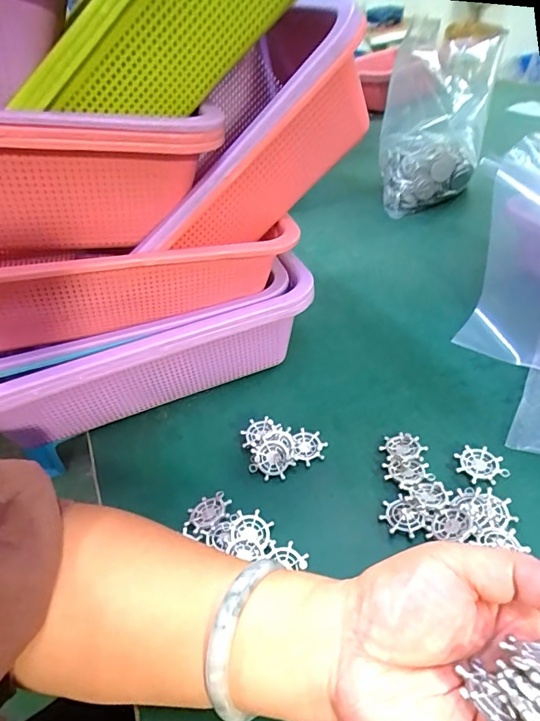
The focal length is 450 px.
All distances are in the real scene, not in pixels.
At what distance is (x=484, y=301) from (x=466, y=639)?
1.209 feet

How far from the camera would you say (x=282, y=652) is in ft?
0.624

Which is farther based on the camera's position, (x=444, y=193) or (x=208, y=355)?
(x=444, y=193)

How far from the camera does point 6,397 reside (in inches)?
12.04

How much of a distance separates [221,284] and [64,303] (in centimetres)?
12.1

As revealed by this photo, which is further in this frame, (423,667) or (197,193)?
(197,193)

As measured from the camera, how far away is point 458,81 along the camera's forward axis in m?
0.703

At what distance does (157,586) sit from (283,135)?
28.1 cm

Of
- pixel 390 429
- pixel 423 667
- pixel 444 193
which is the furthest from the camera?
pixel 444 193

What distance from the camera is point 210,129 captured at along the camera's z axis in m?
0.269

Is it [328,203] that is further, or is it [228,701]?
[328,203]

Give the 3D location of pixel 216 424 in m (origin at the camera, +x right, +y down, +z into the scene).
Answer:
(-0.046, 0.054, 0.378)

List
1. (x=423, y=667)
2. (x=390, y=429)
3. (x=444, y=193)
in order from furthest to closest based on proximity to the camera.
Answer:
(x=444, y=193) > (x=390, y=429) > (x=423, y=667)

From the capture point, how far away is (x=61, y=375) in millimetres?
313

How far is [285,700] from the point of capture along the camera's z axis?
187 mm

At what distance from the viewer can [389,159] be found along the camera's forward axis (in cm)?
71.1

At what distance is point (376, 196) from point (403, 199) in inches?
3.20

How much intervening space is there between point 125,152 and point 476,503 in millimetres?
306

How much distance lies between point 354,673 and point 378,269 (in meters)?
0.467

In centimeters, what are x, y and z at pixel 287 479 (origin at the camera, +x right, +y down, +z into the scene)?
(1.3, 8.9, 33.3)

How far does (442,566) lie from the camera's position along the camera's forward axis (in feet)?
0.609

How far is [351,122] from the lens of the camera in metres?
0.337

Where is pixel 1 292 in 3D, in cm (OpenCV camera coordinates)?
(-16.7, -4.2, 27.8)
